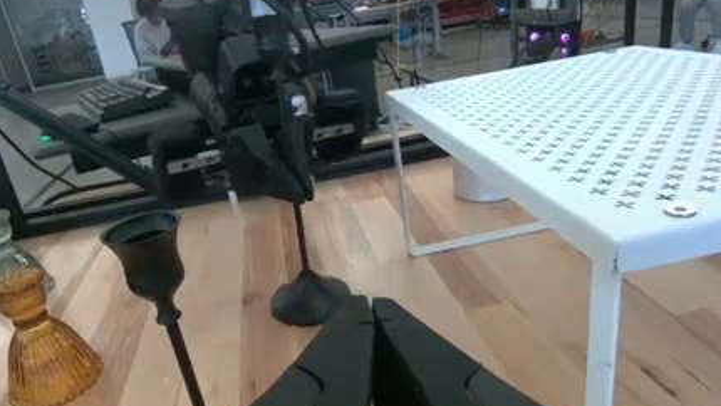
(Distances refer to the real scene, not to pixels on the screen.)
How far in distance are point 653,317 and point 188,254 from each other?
43.7cm

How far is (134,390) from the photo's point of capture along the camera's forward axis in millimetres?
376

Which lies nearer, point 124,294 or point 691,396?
point 691,396

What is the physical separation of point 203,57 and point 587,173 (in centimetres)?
33.6

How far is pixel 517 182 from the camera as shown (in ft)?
0.81

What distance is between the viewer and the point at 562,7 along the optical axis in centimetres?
407.5

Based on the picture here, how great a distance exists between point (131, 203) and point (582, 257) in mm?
563

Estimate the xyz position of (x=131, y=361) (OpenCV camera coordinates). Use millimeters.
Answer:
(-180, 124, 409)

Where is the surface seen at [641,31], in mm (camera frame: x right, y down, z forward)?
(1926, -1181, 3954)

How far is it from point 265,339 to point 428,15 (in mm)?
4123

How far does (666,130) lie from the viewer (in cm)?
27.7

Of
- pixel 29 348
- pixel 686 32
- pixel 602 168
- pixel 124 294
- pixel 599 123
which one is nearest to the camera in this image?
pixel 602 168

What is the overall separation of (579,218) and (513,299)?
0.24m

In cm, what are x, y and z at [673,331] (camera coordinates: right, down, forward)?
(20.5, 8.5, 37.0)

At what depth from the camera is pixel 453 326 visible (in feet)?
1.32

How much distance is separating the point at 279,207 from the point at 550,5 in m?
4.00

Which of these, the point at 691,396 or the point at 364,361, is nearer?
the point at 364,361

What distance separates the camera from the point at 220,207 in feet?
2.32

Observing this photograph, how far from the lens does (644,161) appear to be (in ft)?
0.79

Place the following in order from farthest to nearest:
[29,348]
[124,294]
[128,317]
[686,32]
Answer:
[686,32] → [124,294] → [128,317] → [29,348]

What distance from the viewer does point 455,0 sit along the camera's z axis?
419.5cm

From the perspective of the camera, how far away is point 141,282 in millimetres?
207

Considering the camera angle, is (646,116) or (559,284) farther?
(559,284)
